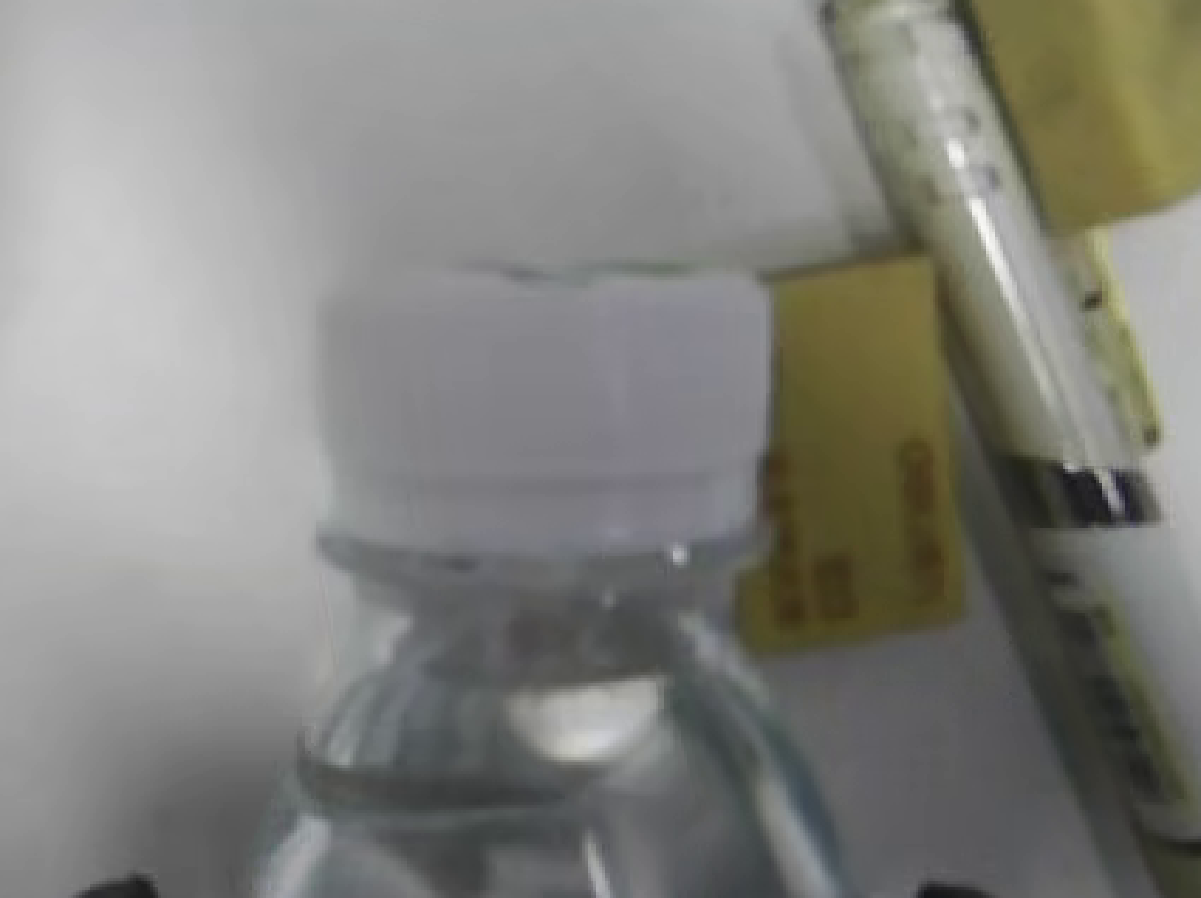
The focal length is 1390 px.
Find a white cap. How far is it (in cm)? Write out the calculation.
Location: (507, 410)
Edges: (325, 411), (766, 416)
Size in the image = sqrt((766 - 325)^2 + (416 - 411)^2) = 441 px
Physical size ≈ 3.9 cm
Distance = focal length * physical size / size in the image = 1390 * 3.9 / 441 = 12.3 cm
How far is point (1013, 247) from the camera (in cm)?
11.5
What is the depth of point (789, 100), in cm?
12.0
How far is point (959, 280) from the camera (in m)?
0.116
